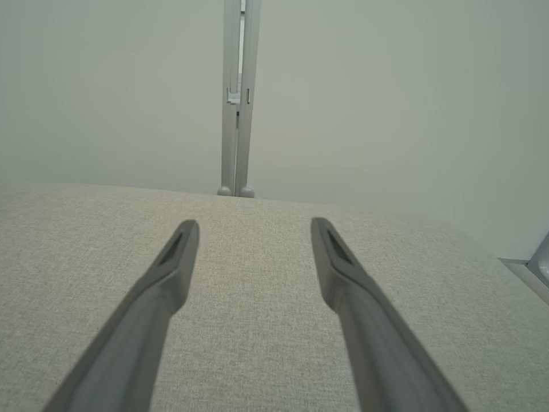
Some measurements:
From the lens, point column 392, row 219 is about 0.476 metres away.
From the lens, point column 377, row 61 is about 0.673 metres away.
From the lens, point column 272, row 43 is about 0.647 metres away.
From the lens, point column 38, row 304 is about 0.227 metres away.
